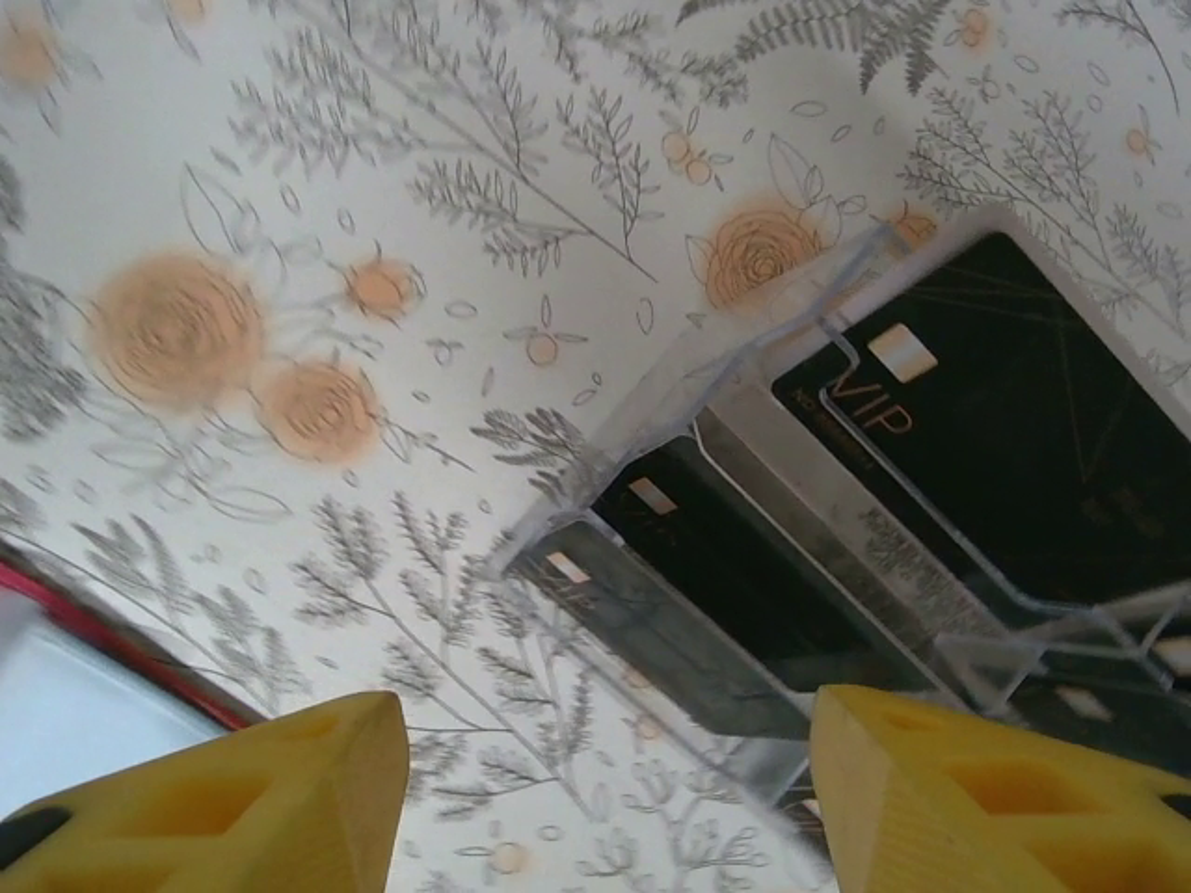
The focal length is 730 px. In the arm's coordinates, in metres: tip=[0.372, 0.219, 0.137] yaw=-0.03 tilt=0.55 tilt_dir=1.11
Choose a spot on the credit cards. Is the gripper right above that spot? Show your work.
Credit cards: pixel (1043, 410)
Where the gripper would land: (501, 593)
Offset right in the picture ≈ 0.092 m
Offset up in the picture ≈ 0.043 m
Picture right, in the arm's axes = (cos(yaw), sin(yaw)) = (cos(-0.03), sin(-0.03)) = (1.000, -0.030)
Picture up, in the arm's axes = (-sin(yaw), cos(yaw)) = (0.030, 1.000)
Move = offset right × picture right + offset up × picture up = 0.092 × (1.000, -0.030) + 0.043 × (0.030, 1.000) = (0.093, 0.040) m
Target = tip + move = (0.372, 0.219) + (0.093, 0.040) = (0.465, 0.259) m
Length of the move = √(0.093² + 0.040²) = 0.101 m
Lined up (within 0.02 m)? 0.101 ≥ 0.02, so no
